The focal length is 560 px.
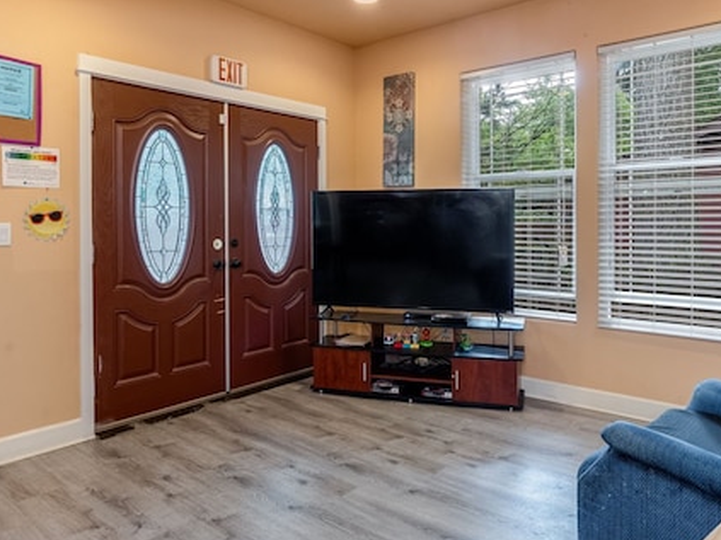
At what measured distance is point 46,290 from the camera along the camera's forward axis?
3173 mm

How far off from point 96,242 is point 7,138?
720 mm

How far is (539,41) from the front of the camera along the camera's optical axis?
380 centimetres

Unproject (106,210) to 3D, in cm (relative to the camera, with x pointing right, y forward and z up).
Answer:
(-151, 337, 36)

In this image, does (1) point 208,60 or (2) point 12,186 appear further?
(1) point 208,60

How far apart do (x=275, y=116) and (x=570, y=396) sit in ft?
9.65

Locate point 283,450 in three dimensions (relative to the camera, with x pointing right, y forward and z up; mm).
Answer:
(-419, 3188, -984)

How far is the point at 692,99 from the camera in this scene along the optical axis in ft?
10.8

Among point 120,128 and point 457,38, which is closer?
point 120,128

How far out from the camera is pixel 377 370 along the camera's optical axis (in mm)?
4131

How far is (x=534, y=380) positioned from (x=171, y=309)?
8.32 ft

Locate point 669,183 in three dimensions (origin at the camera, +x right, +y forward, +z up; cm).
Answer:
(191, 339, 54)

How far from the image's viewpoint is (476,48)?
412 cm

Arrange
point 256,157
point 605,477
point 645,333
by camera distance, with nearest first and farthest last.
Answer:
point 605,477 → point 645,333 → point 256,157

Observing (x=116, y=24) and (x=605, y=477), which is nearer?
(x=605, y=477)

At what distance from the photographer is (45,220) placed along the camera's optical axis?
3.13 metres

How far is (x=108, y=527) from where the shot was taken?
2.44m

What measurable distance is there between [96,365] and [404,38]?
3.35m

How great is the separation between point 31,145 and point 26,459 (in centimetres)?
167

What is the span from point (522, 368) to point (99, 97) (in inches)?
130

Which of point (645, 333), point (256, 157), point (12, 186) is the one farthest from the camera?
point (256, 157)

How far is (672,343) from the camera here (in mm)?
3426

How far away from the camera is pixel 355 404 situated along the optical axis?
156 inches
